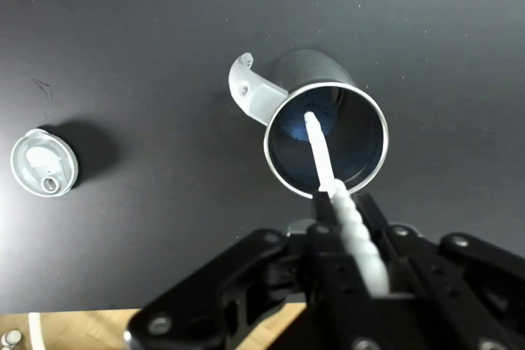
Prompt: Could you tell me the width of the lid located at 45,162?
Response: ~9.4 centimeters

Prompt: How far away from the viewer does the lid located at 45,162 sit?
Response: ~48.9 centimeters

